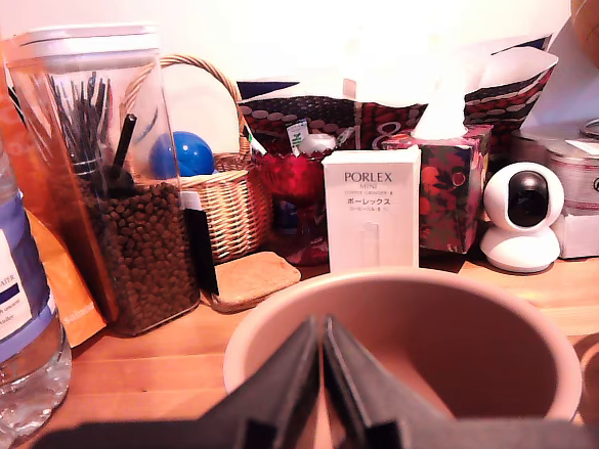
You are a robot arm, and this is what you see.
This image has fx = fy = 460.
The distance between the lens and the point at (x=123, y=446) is 5.5 cm.
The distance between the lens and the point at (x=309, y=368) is 10.4 cm.
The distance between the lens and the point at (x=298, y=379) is 9.4 cm.
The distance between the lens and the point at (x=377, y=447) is 6.6 cm.
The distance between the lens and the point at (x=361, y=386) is 9.0 cm.
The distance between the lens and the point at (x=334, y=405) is 10.7 cm.
